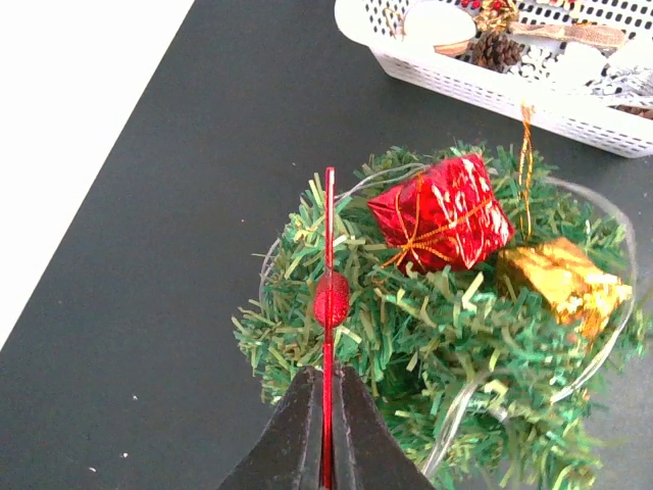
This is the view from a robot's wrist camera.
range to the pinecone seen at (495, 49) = 404 mm
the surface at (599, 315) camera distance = 139 mm
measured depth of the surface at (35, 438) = 446 mm
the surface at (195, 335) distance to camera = 435 mm
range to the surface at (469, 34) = 422 mm
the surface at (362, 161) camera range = 438 mm
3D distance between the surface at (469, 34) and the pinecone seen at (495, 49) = 37 mm
